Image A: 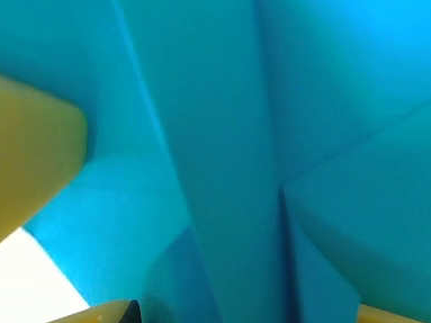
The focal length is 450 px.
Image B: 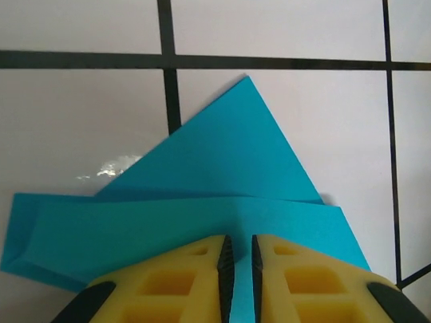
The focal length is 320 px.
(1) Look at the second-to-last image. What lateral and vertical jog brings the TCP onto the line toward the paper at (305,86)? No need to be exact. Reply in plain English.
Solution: 1 in to the right and 2 in up in the tool frame.
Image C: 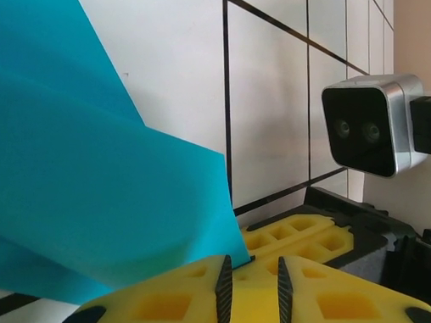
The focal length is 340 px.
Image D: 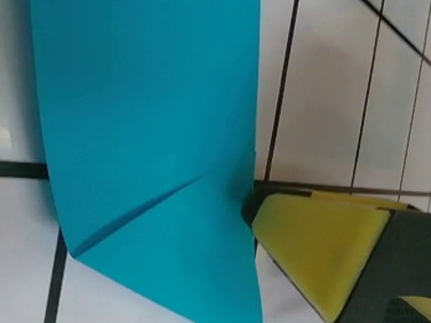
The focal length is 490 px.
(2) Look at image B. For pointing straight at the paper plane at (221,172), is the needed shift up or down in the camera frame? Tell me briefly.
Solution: Up.
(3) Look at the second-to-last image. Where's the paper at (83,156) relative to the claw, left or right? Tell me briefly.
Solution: Easy: left.
